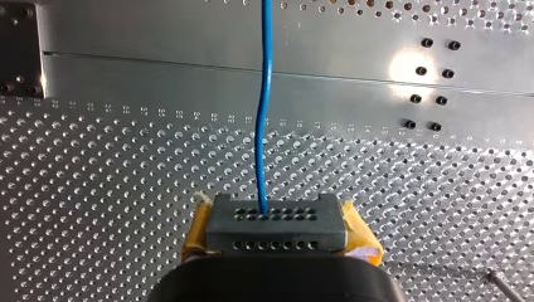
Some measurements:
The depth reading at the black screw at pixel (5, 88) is 41.8 centimetres.
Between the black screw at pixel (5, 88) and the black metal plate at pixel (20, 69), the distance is 2.7 centimetres.
